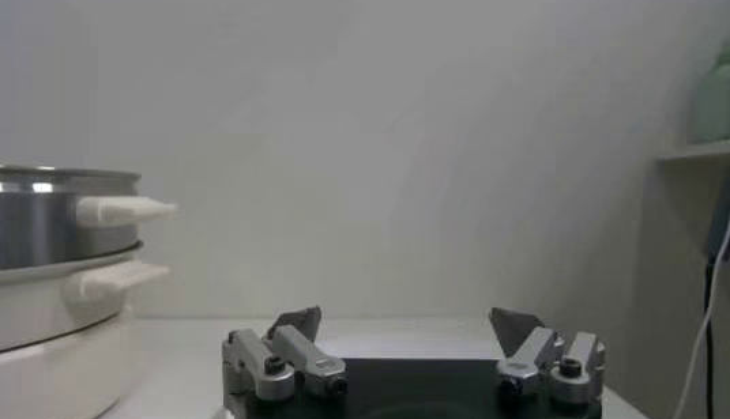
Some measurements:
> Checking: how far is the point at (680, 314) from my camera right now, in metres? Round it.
0.78 metres
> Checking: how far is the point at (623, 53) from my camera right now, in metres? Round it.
0.75 metres
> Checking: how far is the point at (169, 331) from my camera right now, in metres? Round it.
0.66 metres
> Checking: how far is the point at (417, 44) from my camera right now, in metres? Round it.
0.73 metres
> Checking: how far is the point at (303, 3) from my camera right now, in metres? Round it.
0.71 metres
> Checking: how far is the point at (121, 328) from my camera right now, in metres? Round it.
0.43 metres
